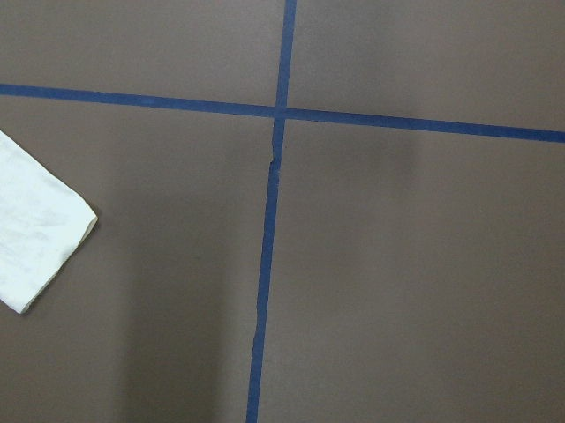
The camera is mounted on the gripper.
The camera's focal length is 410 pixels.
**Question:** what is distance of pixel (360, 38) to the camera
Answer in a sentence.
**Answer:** Pixel (360, 38) sits about 36.9 cm away.

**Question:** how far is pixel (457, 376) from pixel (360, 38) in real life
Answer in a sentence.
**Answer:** I get 31.7 cm.

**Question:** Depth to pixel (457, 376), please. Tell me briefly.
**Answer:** Depth: 36.4 cm.

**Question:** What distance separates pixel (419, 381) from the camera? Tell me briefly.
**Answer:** Roughly 36.4 cm from the viewpoint.

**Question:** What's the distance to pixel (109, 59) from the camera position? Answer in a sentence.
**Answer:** The depth is 37.2 cm.

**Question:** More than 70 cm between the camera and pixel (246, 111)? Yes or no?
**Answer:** no

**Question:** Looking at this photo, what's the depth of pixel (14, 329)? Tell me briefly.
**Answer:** Approximately 36.9 cm.

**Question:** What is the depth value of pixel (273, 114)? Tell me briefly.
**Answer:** Approximately 36.9 cm.

